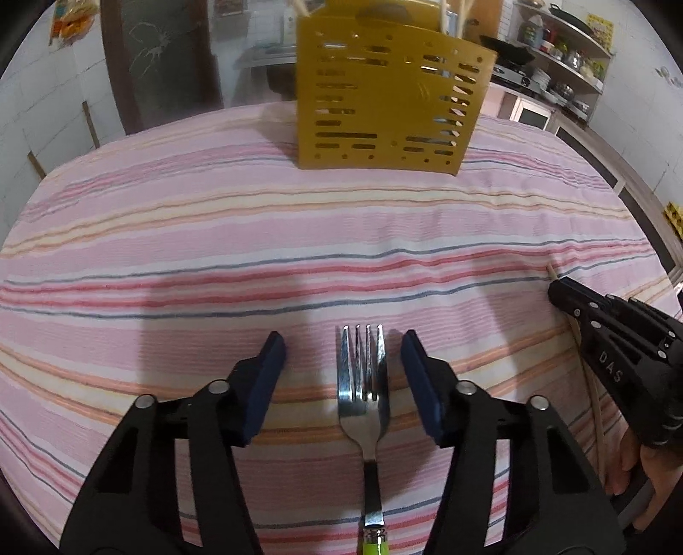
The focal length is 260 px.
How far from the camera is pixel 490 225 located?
0.180 m

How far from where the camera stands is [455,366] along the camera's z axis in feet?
0.390

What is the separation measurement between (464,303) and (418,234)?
0.056 m

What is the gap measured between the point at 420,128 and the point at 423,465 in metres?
0.228

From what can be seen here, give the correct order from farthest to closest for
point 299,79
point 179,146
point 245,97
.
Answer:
point 245,97
point 179,146
point 299,79

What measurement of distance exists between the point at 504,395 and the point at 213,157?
0.289 meters

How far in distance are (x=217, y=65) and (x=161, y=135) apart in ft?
3.964

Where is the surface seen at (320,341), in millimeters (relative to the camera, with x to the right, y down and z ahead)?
(-10, 33, 125)

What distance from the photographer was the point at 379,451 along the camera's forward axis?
0.095m

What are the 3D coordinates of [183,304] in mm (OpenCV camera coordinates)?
(-89, 18, 129)

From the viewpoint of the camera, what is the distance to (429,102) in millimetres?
167

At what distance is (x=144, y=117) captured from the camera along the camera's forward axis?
40.12 inches

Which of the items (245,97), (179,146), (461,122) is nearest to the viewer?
(461,122)

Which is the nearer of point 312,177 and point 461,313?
point 461,313

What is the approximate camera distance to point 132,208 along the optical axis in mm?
170

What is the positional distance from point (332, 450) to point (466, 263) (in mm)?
133

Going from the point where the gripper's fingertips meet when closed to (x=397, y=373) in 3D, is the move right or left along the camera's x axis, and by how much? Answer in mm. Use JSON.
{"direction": "right", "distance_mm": 27}

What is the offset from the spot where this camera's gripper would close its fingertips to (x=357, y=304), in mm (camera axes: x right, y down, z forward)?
(9, -18, 7)

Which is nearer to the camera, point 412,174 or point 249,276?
point 249,276

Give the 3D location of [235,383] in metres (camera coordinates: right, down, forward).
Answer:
(-0.036, 0.037, 0.078)

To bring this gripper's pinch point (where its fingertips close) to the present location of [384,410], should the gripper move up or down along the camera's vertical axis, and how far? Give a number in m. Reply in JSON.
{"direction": "down", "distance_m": 0.027}

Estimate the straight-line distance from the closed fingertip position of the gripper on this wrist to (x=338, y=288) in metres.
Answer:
0.028

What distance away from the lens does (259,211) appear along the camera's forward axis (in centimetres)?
17.3

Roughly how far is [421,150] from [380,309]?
0.152 meters

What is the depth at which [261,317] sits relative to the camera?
13.0 centimetres

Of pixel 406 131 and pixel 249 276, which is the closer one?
pixel 249 276

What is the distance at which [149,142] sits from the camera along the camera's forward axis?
238 millimetres
